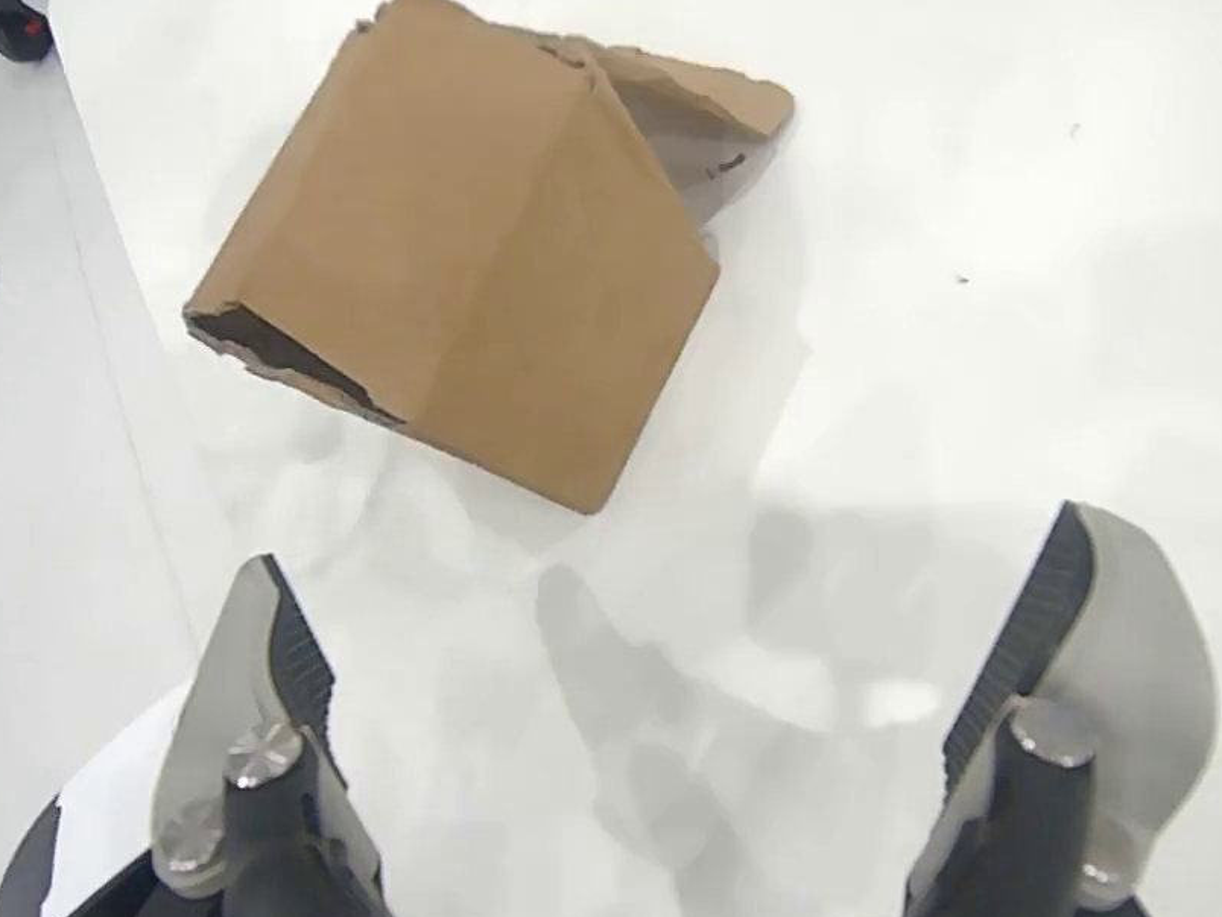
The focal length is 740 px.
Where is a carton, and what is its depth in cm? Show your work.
Location: (461, 263)
Endpoints: (389, 427), (569, 37)
Span in pixels = √((569 − 389)² + (427 − 37)²) = 430 px
Actual span ≈ 8.8 cm
Distance = focal length × actual span ÷ span in pixels = 740 × 8.8 ÷ 430 = 15.1 cm
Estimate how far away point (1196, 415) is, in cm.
16.2
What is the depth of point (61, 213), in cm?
169.0
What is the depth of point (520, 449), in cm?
17.6
